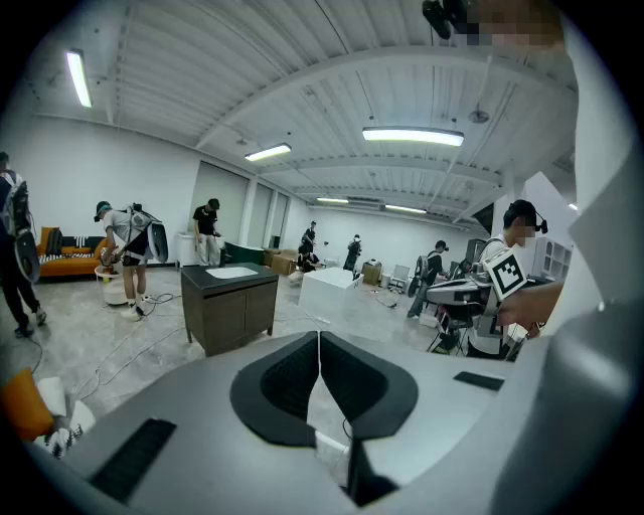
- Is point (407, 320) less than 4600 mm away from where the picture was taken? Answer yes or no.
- yes
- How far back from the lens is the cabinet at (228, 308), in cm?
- 103.9 cm
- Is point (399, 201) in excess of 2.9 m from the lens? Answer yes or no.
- yes
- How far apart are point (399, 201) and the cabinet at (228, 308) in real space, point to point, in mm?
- 5198 mm
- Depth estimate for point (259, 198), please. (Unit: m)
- 4.551 m
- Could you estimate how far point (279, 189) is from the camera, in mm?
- 5032 mm
